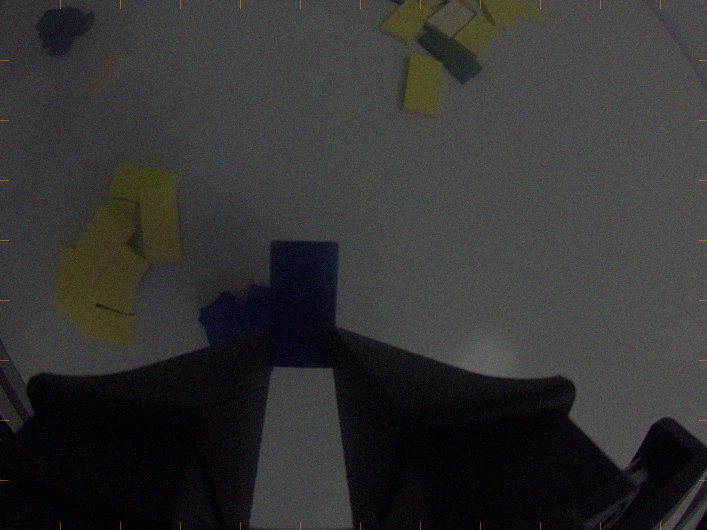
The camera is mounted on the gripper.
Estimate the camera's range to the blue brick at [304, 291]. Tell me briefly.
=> Around 5 inches.
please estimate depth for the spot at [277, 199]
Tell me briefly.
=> Estimated at 7 inches.
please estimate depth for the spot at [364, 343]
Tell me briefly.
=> It's roughly 4 inches from the lens.
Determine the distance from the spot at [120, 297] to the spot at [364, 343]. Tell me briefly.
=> 6 inches or so.
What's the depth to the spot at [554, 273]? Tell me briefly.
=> I'd estimate 7 inches.
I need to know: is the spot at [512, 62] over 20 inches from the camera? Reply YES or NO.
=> NO
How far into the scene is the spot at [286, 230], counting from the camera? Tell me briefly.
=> 7 inches from the camera.
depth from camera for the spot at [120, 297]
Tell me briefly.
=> I'd estimate 6 inches.
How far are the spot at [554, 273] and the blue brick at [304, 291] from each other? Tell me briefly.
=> ~6 inches
